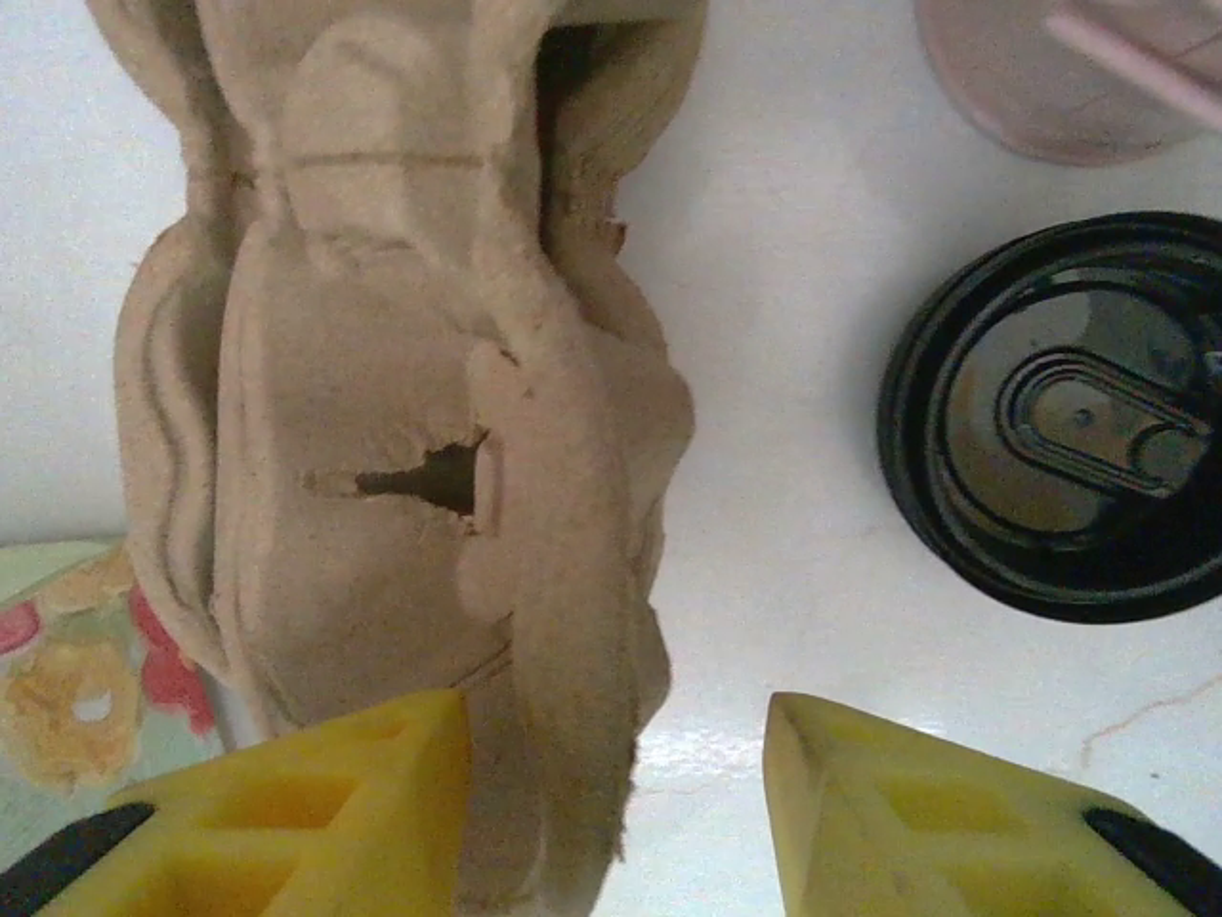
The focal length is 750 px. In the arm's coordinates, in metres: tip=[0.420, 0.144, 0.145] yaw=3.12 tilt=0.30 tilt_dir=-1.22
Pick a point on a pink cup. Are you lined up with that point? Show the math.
Pink cup: pixel (1070, 77)
Where the gripper would land: (617, 727)
Gap right in the image ≈ 0.076 m
Gap up in the image ≈ 0.095 m
Image right, in the arm's axes = (cos(yaw), sin(yaw)) = (cos(3.12), sin(3.12)) = (-1.000, 0.022)
Image up, in the arm's axes = (-sin(yaw), cos(yaw)) = (-0.022, -1.000)
Move = gap right * image right + gap up * image up = 0.076 * (-1.000, 0.022) + 0.095 * (-0.022, -1.000) = (-0.078, -0.093) m
Goal = tip + move = (0.420, 0.144) + (-0.078, -0.093) = (0.342, 0.051) m
Distance to move = sqrt((-0.078)^2 + (-0.093)^2) = 0.121 m
Lined up (within 0.02 m)? 0.121 >= 0.02, so no
